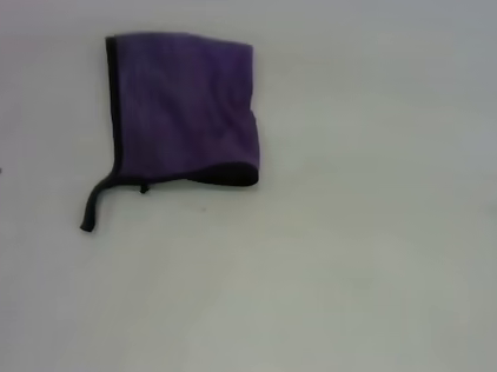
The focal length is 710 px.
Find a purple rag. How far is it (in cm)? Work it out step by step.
Pixel: (180, 87)
Opposite edges: (113, 129), (258, 149)
Size in pixels = √((258 − 113)² + (149 − 129)²) = 146 px
Physical size ≈ 10.9 cm
Distance = focal length × physical size / size in pixels = 710 × 10.9 / 146 = 53.0 cm
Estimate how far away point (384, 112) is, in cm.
56.3
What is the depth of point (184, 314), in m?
0.503
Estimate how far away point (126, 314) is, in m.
0.500
